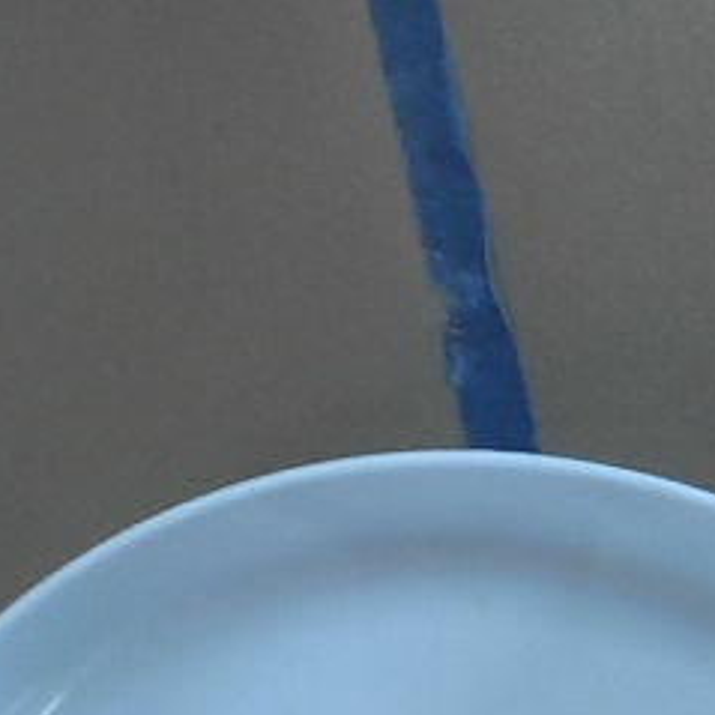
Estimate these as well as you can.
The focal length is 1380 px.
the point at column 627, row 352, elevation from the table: 0 inches
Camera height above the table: 8 inches
